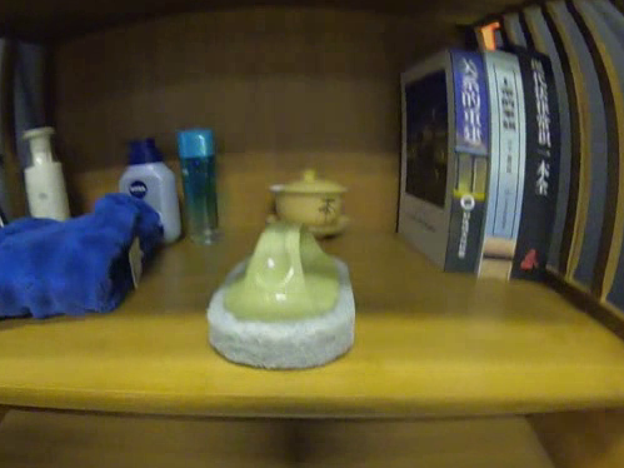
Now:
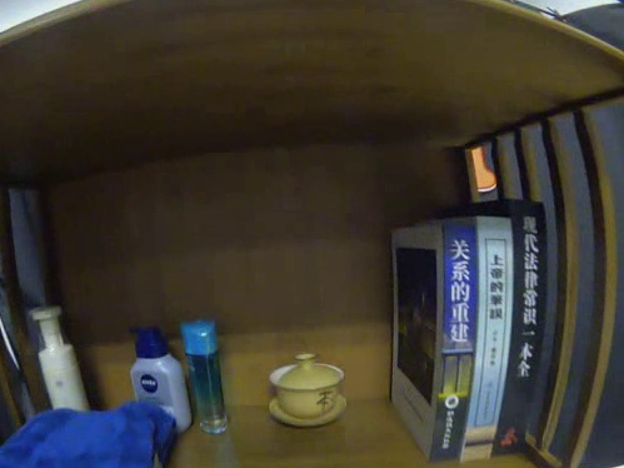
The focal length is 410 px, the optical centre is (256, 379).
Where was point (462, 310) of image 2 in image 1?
[474, 116]
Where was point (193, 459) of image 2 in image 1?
[179, 263]
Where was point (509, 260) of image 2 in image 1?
[519, 86]
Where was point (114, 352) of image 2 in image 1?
[105, 177]
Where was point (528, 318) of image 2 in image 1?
[542, 139]
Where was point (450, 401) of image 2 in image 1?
[466, 201]
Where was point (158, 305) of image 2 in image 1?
[155, 131]
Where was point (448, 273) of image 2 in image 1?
[458, 84]
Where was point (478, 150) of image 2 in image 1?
[486, 28]
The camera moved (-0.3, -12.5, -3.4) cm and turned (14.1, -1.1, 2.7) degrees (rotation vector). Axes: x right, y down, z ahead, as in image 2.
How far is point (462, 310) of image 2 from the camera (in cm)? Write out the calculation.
In image 1: (474, 116)
Lens distortion: too large to triangulate
Estimated depth ~ 31.3 cm
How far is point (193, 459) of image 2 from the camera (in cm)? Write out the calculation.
In image 1: (179, 263)
Lens distortion: too large to triangulate
Estimated depth ~ 41.6 cm
